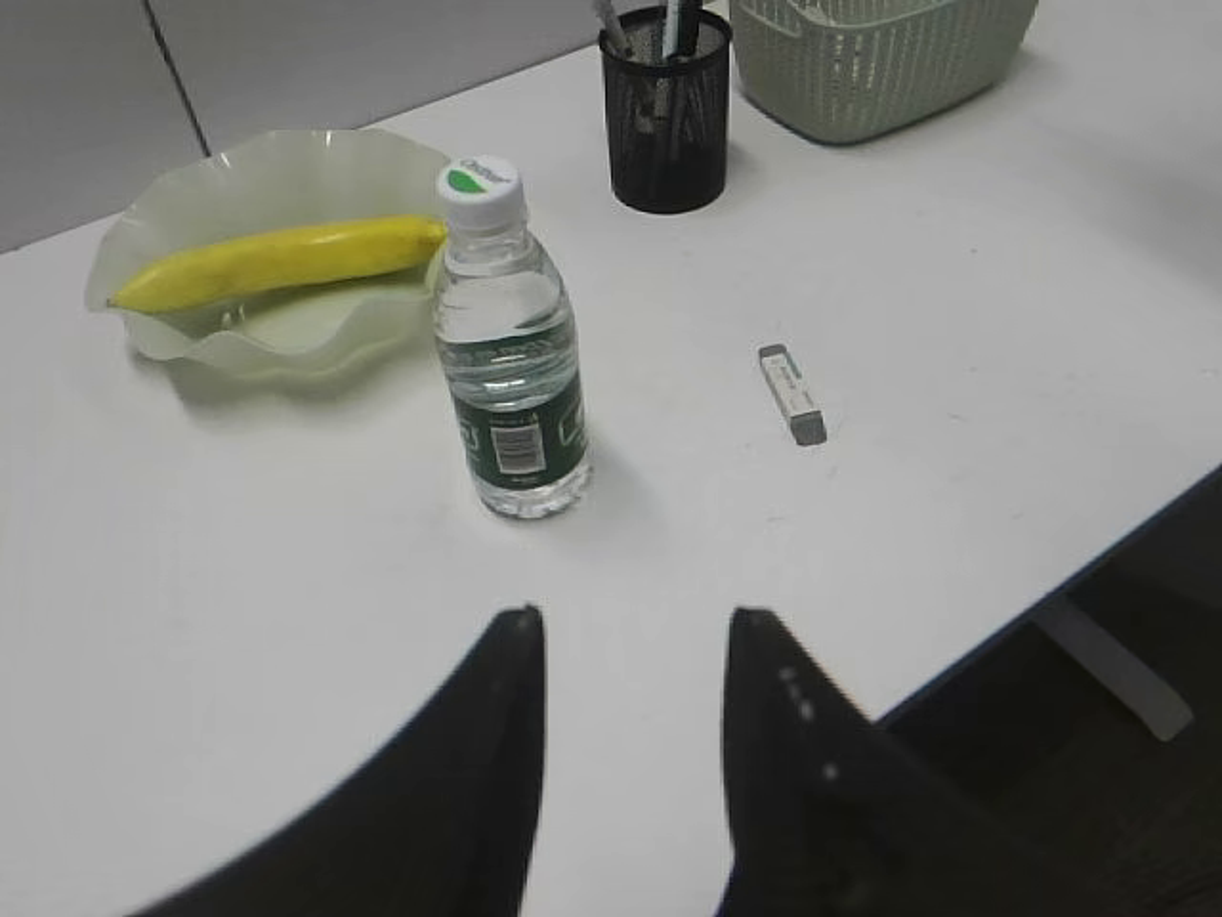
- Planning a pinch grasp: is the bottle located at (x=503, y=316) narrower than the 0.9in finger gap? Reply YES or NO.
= NO.
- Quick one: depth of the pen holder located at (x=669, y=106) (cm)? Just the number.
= 56.1
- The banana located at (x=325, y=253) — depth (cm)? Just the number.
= 54.3
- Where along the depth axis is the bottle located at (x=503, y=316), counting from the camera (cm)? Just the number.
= 36.4
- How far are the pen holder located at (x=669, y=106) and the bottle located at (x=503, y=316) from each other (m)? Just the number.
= 0.258
